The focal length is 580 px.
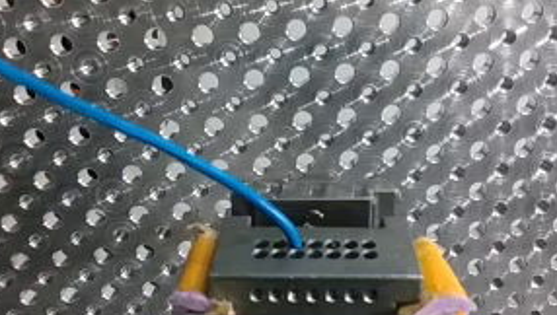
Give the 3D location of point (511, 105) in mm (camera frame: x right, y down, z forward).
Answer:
(104, -23, 258)

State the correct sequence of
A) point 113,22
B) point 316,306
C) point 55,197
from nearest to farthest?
1. point 316,306
2. point 113,22
3. point 55,197

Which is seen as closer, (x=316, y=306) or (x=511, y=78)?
(x=316, y=306)

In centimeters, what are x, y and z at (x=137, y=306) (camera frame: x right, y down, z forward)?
(-7.0, 7.5, 29.6)

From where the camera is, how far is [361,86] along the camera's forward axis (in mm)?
258

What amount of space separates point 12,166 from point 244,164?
10.5 centimetres

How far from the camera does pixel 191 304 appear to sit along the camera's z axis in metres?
0.12

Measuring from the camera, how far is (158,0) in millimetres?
250

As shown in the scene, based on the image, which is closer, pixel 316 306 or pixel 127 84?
pixel 316 306

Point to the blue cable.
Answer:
[88, 111]

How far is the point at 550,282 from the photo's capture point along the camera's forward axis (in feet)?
0.93

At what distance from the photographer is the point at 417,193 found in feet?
0.89

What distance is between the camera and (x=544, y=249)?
0.914ft

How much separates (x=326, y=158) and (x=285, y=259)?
143 mm

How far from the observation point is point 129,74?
260 millimetres

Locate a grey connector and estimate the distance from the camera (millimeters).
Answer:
[318,279], 123 millimeters

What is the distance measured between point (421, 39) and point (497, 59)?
0.114 feet

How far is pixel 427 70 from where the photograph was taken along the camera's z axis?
10.04 inches

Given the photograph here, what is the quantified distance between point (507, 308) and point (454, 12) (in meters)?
0.15
